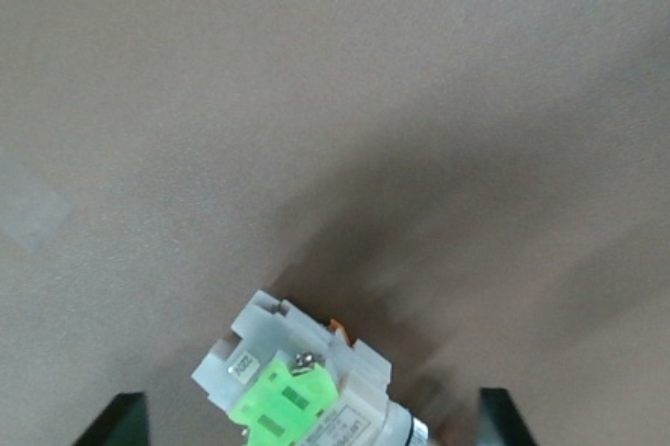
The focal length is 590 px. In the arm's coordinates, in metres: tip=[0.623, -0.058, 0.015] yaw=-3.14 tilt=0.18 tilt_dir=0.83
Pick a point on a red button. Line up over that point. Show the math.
Red button: at (333, 419)
Spot straight below the gripper: (317, 406)
Gap right in the picture: about 0.005 m
Gap up in the picture: about -0.003 m
Picture right, in the arm's axes = (cos(yaw), sin(yaw)) = (cos(-3.14), sin(-3.14)) = (-1.000, -0.002)
Picture up, in the arm's axes = (-sin(yaw), cos(yaw)) = (0.002, -1.000)
Move = gap right * picture right + gap up * picture up = 0.005 * (-1.000, -0.002) + (-0.003) * (0.002, -1.000) = (-0.005, 0.003) m
Target = tip + move = (0.623, -0.058) + (-0.005, 0.003) = (0.618, -0.055) m
Length of the move = sqrt((-0.005)^2 + 0.003^2) = 0.006 m
Lined up to begin with (within 0.02 m)? 0.006 < 0.02, so yes
